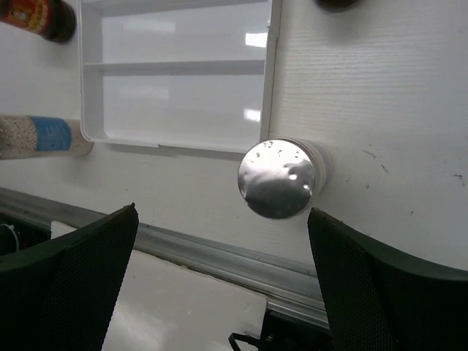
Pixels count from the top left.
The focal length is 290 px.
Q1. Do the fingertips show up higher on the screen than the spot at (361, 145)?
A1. No.

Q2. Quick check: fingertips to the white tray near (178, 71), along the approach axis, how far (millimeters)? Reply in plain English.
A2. For the fingertips to be even with the white tray, the arm must advance 269 mm.

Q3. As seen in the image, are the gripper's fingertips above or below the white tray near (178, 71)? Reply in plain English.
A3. The gripper's fingertips appear below the white tray near (178, 71) in the image.

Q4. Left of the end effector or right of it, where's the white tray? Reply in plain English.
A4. To grasp the white tray, the jaws have to slide left.

